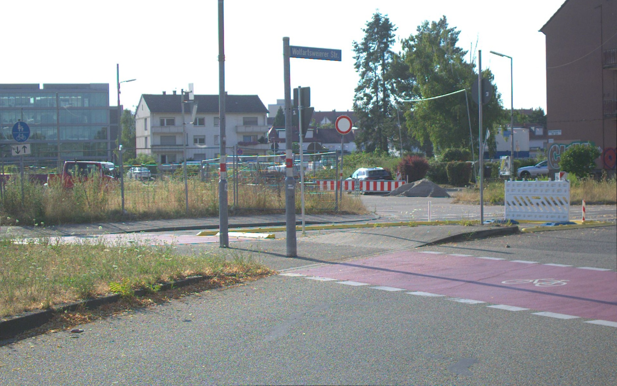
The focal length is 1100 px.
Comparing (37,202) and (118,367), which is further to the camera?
(37,202)

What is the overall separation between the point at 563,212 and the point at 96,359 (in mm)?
19081

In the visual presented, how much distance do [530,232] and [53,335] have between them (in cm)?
1421

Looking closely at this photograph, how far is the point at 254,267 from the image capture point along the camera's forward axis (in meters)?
15.1

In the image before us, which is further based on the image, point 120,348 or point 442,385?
point 120,348

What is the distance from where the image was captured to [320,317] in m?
10.8

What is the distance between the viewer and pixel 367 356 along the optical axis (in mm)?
8740

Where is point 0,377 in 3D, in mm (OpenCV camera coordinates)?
(-2219, 1353, 7978)

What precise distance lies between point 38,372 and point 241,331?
93.1 inches

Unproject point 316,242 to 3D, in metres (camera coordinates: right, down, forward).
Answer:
(0.18, 0.99, 20.81)

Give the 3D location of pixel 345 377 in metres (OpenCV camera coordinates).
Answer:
(0.28, 1.34, 7.89)

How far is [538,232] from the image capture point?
2225cm

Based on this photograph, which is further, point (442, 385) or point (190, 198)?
point (190, 198)

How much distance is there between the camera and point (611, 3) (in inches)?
2478

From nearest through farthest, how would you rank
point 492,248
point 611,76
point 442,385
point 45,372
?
1. point 442,385
2. point 45,372
3. point 492,248
4. point 611,76

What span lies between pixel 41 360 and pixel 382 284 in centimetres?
583

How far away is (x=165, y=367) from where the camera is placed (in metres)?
8.21

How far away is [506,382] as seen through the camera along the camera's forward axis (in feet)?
25.2

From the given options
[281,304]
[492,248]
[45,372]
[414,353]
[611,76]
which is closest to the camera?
[45,372]

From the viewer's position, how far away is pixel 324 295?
12659 millimetres

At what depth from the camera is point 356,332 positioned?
9.87 meters

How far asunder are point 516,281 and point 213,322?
4.86 meters

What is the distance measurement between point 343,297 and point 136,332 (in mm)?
3187
